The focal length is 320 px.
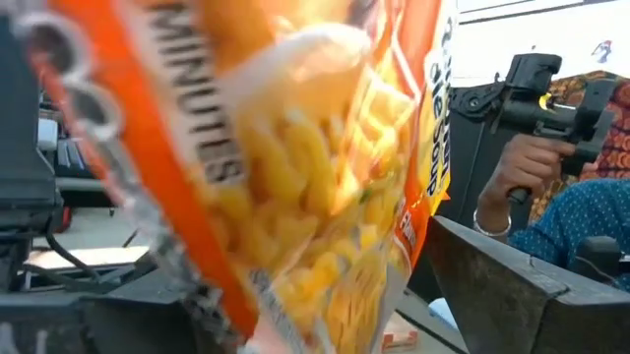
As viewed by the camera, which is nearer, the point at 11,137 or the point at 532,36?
the point at 11,137

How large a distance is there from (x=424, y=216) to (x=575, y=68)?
7.851 feet

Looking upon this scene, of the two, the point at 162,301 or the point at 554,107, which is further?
the point at 554,107

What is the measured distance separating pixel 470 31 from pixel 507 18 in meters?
0.242

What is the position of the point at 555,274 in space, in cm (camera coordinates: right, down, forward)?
(5.0, 2.0, 6.6)

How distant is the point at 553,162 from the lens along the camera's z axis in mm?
457

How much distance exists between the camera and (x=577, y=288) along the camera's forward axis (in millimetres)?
60

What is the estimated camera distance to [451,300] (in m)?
0.092

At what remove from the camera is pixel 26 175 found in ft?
1.131

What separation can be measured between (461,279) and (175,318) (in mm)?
71

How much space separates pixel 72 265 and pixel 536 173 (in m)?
0.673

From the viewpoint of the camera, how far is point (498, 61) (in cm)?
215.2

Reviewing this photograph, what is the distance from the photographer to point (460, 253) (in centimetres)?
8.7

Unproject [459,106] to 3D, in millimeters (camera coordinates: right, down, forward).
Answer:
(240, -124, 538)

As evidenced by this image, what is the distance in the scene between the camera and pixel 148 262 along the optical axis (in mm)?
436

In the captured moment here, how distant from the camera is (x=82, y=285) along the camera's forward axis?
1.275ft

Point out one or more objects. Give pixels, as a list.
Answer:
- orange packet (296, 177)

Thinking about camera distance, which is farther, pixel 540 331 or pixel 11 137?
pixel 11 137
